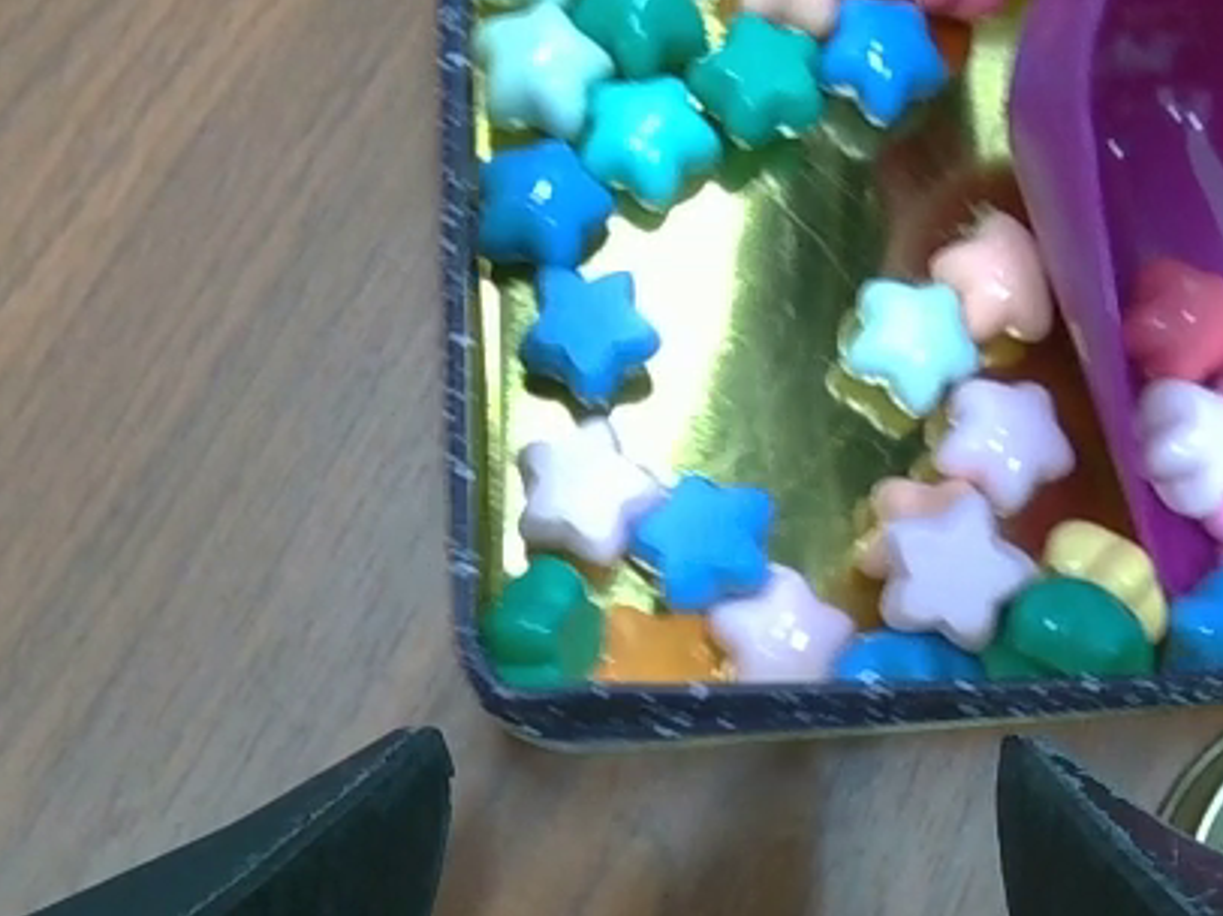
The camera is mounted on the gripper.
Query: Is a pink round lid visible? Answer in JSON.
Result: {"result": false}
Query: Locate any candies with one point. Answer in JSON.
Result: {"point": [649, 140]}
